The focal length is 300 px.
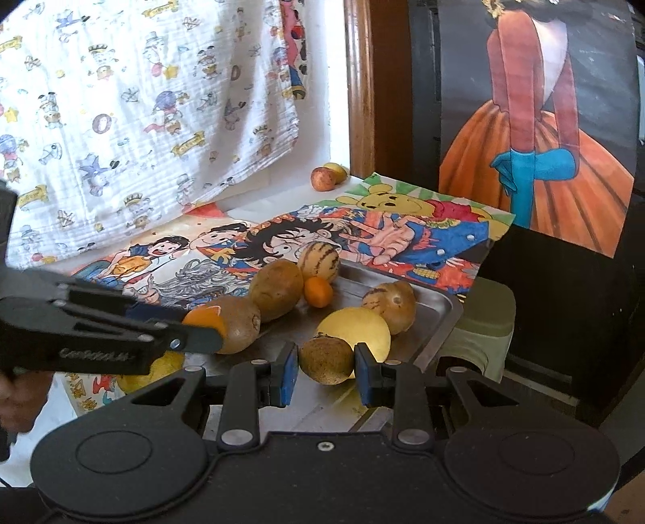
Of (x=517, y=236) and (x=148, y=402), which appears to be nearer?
(x=148, y=402)

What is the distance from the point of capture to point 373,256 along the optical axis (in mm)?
406

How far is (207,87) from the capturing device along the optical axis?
433mm

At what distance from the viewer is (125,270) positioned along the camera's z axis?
0.399 metres

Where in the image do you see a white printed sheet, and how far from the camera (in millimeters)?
[141, 101], 361 millimeters

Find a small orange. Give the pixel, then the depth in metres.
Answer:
[319,292], 0.300 metres

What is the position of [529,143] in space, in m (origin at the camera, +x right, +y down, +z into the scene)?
(0.533, -0.350, 0.596)

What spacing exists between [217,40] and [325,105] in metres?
0.364

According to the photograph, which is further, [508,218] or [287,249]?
[508,218]

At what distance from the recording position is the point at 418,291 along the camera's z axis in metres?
0.306

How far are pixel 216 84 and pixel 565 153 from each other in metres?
0.821

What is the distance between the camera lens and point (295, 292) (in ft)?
0.956

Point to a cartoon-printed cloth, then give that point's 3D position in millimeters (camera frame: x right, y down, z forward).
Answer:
(403, 234), at (115, -64, 432)

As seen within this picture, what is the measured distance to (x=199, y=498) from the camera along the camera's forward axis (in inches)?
1.49

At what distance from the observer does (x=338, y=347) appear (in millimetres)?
135

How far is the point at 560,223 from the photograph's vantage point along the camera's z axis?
627 mm

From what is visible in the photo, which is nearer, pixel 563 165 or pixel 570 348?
pixel 563 165

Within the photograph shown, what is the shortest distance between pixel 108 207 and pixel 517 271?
3.325ft

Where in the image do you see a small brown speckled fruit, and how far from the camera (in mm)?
(325,360), 132 mm

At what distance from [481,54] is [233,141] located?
0.679m

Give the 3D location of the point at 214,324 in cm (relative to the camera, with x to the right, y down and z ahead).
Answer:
(-7.2, 3.0, 18.3)
